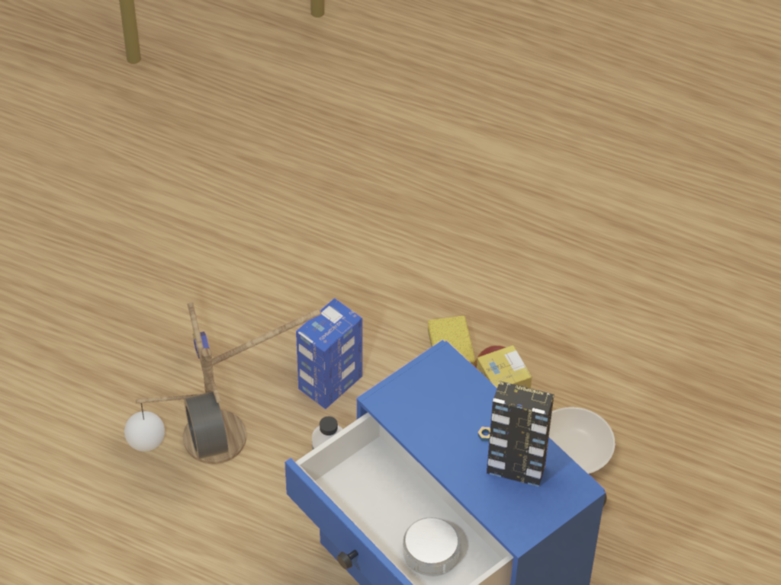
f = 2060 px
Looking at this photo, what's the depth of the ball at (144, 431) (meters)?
About 3.37 m.
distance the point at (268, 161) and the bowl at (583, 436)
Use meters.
Estimated: 0.83 m.
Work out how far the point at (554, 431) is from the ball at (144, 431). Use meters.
Straight line: 0.69 m.
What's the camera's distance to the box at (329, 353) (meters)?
That's 3.41 m.
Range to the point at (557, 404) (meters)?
Depth: 3.53 m.
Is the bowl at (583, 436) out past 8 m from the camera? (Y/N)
N
